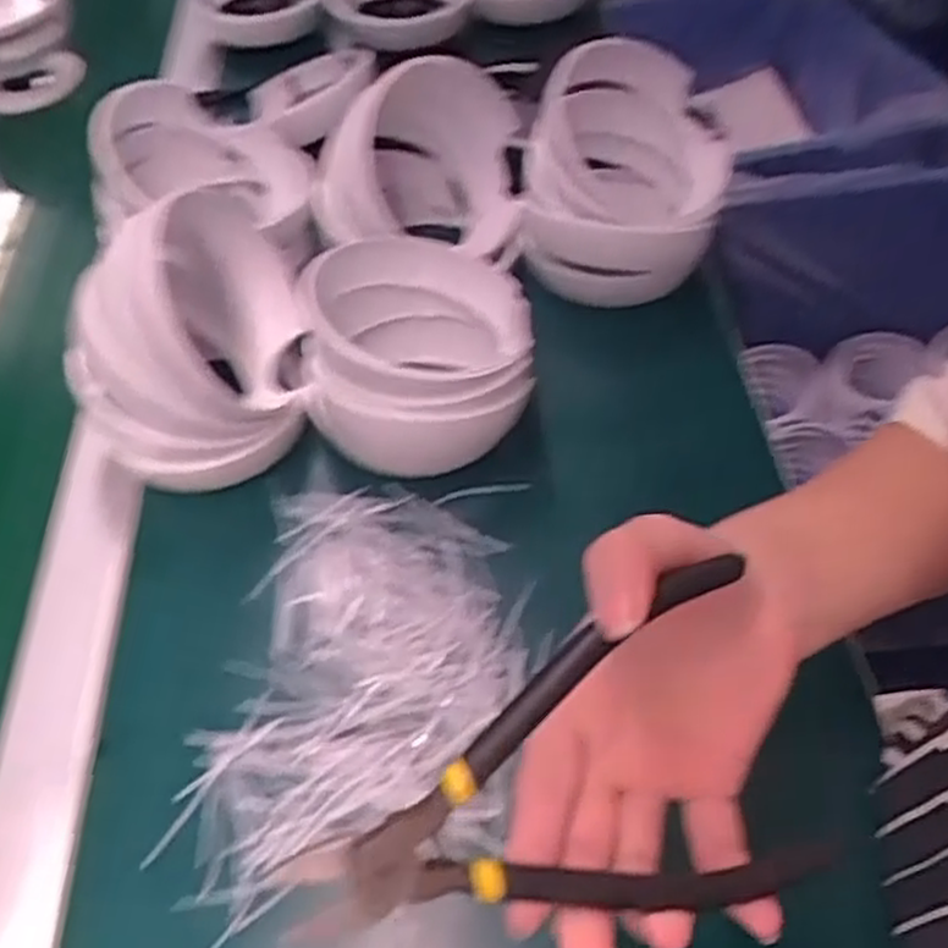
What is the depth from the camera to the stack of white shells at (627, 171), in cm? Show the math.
Edges: (625, 37), (625, 306)
Actual size across the line of sight ≈ 16.5 cm
Size in pixels = 306 - 37 = 269 px
Focal length ≈ 940 px
Depth = focal length · actual size / size in pixels = 940 · 16.5 / 269 = 57.7 cm
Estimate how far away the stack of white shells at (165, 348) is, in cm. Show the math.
Edges: (188, 190), (188, 491)
Actual size across the line of sight ≈ 15.7 cm
Size in pixels = 491 - 190 = 301 px
Depth = focal length · actual size / size in pixels = 940 · 15.7 / 301 = 49.0 cm
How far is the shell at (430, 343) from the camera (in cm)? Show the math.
Edges: (415, 237), (415, 478)
Actual size across the line of sight ≈ 12.7 cm
Size in pixels = 478 - 237 = 241 px
Depth = focal length · actual size / size in pixels = 940 · 12.7 / 241 = 49.5 cm
